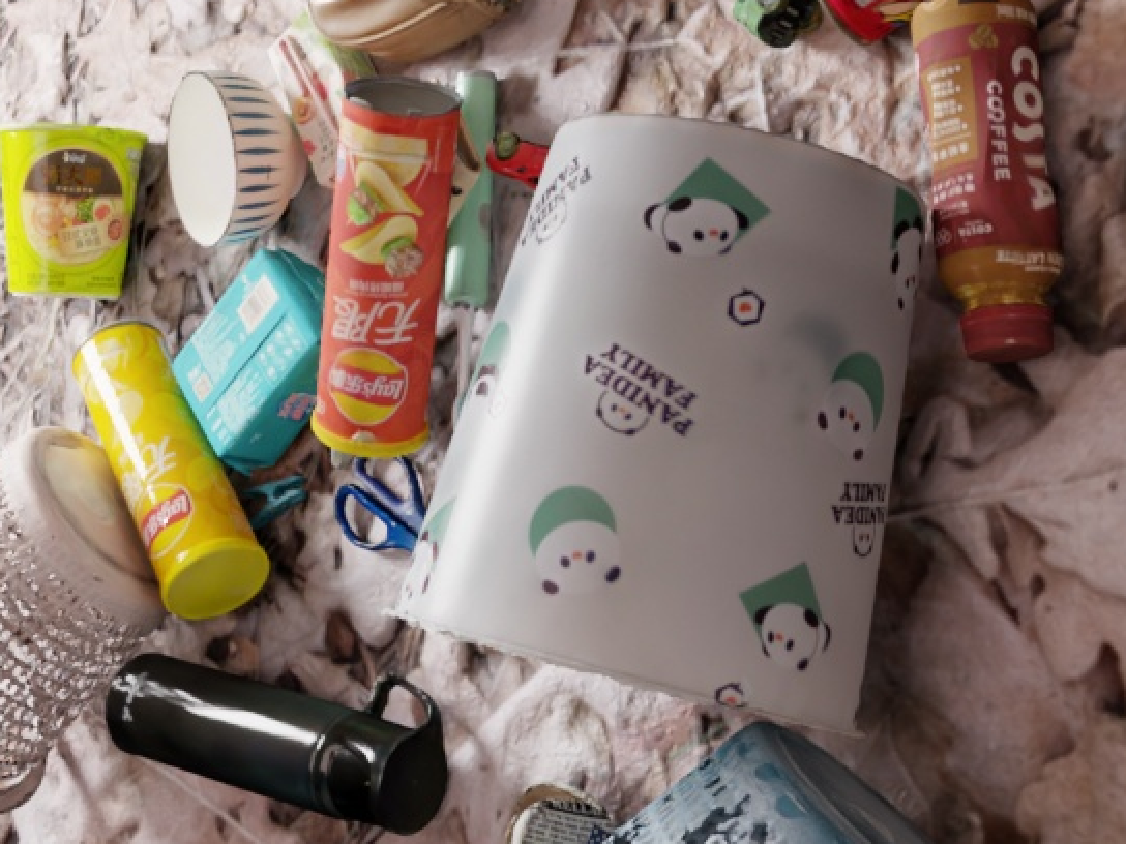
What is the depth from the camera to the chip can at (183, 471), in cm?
125.9
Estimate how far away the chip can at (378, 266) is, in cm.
110.7
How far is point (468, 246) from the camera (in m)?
1.129
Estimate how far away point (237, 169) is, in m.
1.224
